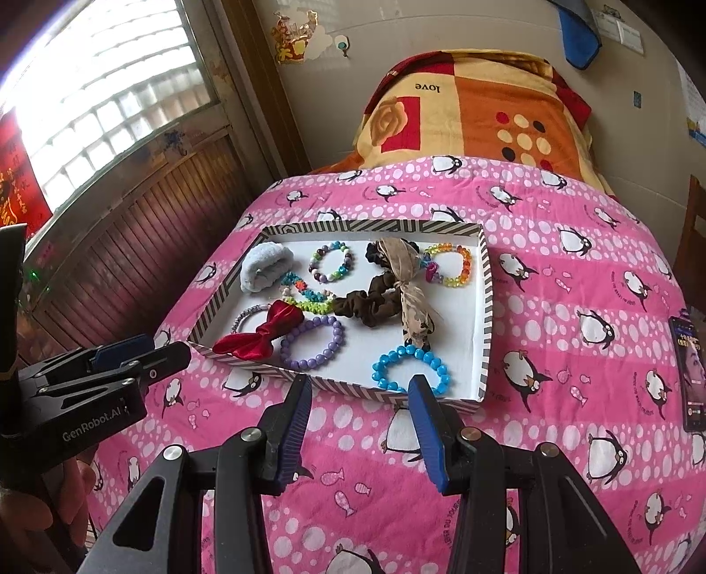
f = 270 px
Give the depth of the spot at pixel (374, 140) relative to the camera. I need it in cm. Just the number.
49.5
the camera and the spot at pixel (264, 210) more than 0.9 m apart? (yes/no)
no
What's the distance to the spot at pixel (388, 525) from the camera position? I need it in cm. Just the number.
16.3
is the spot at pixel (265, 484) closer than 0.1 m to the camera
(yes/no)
yes
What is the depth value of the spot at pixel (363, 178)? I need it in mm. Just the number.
467
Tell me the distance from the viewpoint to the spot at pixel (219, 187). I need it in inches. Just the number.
22.5
